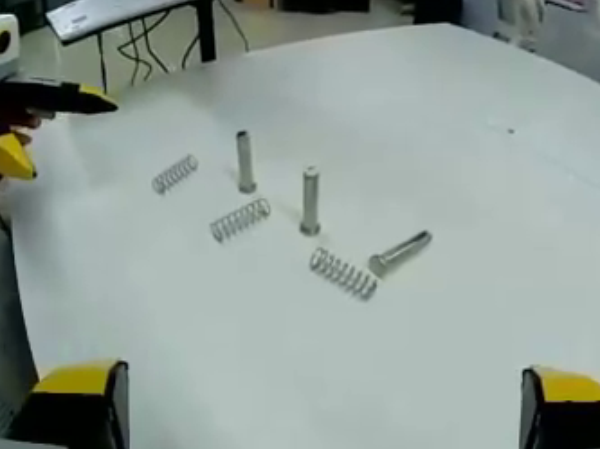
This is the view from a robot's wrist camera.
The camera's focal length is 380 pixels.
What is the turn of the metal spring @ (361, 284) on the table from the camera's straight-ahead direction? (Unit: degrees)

52

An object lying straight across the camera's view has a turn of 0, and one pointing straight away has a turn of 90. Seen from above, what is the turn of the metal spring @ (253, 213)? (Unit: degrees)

41

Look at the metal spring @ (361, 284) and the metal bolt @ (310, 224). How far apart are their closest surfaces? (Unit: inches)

0.7

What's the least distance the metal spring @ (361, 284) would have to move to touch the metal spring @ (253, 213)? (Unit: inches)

2.4

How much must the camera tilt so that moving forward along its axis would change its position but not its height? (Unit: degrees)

42

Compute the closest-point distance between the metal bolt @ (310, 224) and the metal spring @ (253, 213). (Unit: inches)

1.5

